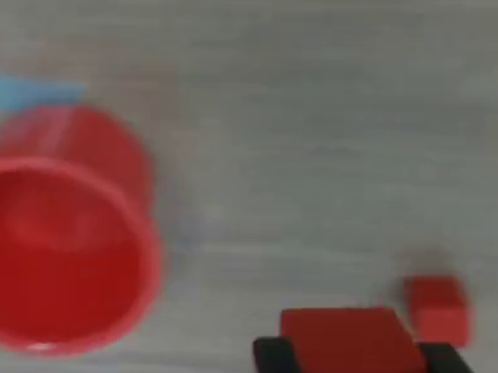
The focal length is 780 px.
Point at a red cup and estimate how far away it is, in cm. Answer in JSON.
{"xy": [40, 245], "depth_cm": 38.3}
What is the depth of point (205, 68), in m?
0.350
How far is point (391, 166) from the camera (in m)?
0.368
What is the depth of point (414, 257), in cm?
38.9
